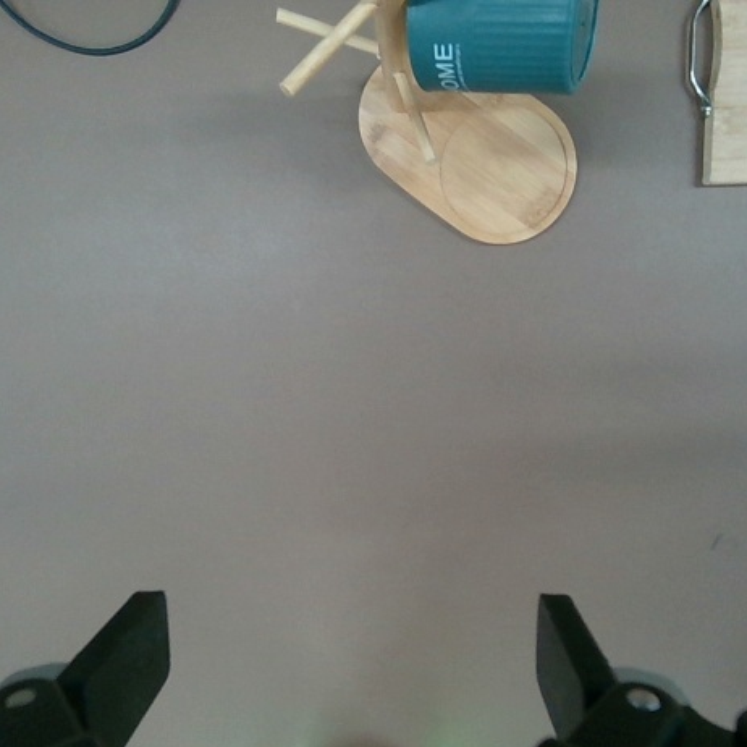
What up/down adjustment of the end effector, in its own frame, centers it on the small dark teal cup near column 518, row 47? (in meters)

0.245 m up

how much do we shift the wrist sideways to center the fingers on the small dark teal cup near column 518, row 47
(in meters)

0.083 m to the right

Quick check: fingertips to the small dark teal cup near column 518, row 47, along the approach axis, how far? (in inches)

Roughly 8.6 in

